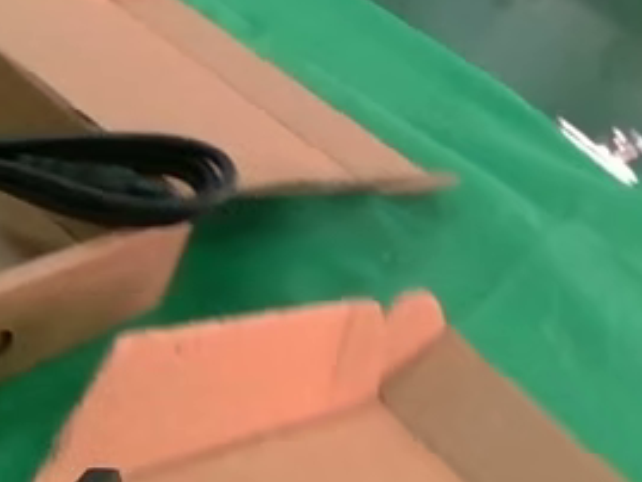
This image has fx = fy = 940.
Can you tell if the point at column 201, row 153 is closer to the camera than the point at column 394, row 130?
Yes.
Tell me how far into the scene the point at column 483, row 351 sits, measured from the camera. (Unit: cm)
The depth of the point at column 483, row 351 is 44.9 cm.
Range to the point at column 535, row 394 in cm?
The distance from the camera to the point at column 535, row 394 is 43.5 cm.
